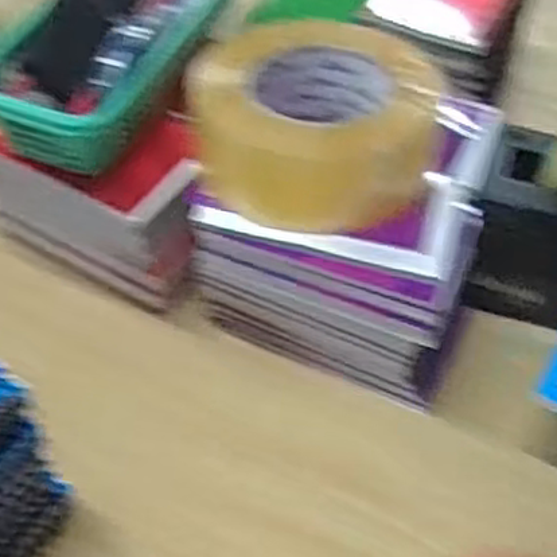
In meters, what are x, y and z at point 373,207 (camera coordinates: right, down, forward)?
(0.050, -0.037, 0.484)

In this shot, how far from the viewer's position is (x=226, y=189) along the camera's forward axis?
48.7 centimetres

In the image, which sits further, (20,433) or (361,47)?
(361,47)

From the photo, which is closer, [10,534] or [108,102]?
[10,534]

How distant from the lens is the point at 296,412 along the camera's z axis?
1.817 ft

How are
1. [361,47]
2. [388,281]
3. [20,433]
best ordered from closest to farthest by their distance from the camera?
1. [20,433]
2. [388,281]
3. [361,47]

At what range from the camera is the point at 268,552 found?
1.564ft

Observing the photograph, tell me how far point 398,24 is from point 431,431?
0.965ft

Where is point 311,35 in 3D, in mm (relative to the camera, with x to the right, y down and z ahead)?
(19, -137, 515)

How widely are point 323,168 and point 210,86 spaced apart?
0.245ft

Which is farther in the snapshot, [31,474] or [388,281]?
[388,281]

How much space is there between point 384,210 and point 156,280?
148 millimetres

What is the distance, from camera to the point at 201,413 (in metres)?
0.551

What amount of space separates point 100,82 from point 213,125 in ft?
0.208

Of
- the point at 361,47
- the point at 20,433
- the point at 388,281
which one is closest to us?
the point at 20,433

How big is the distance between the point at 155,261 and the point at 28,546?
0.175 m

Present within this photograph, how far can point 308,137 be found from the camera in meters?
0.481

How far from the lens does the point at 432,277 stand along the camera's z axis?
18.14 inches

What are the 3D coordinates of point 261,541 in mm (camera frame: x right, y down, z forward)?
(-9, 139, 481)

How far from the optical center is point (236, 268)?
516mm

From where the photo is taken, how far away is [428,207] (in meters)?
0.496

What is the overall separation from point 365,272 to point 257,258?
2.46 inches

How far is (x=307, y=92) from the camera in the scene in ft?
1.747
